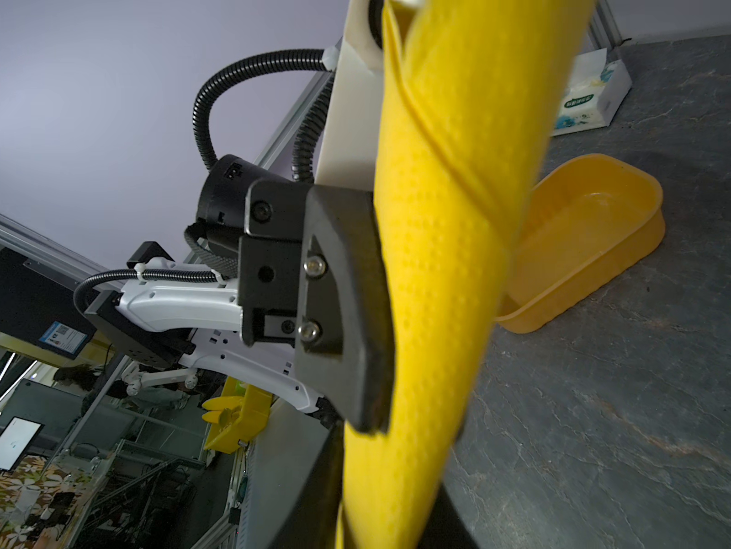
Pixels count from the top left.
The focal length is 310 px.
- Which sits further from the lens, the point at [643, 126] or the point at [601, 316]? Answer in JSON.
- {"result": "point at [643, 126]"}
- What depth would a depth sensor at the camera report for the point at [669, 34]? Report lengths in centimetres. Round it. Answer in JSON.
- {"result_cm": 49}
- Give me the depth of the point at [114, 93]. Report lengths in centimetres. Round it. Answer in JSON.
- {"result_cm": 52}
